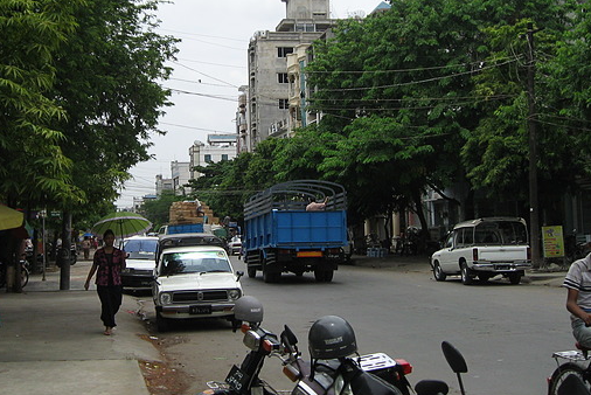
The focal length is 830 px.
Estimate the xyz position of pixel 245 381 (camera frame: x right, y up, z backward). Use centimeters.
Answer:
(-38, -141, -645)

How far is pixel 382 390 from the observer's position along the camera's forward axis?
4669 mm

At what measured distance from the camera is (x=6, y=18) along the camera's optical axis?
12557 millimetres

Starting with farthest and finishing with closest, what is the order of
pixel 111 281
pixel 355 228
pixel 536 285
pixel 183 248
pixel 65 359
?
pixel 355 228, pixel 536 285, pixel 183 248, pixel 111 281, pixel 65 359

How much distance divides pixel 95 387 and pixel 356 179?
92.1ft

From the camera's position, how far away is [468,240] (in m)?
26.6

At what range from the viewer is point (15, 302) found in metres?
21.5

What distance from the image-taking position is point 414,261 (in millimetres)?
41110

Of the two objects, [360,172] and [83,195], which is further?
[360,172]

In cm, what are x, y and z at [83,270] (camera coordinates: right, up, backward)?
(-1085, -374, -4232)

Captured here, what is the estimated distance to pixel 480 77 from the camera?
108 feet

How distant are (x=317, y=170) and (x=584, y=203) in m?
12.0

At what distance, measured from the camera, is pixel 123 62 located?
63.6ft

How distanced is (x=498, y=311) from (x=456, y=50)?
21332 millimetres

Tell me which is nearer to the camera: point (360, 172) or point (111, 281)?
point (111, 281)

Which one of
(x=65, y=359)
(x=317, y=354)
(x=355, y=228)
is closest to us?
(x=317, y=354)

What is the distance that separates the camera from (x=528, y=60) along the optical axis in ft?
89.9

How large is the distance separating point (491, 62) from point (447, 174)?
5393 mm

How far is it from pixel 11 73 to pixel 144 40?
902cm

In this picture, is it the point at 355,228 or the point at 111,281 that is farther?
the point at 355,228

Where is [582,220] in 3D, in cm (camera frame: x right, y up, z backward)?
(1276, -100, -3800)

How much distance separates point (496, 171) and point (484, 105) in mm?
4746

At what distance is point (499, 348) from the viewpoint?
11.9 meters
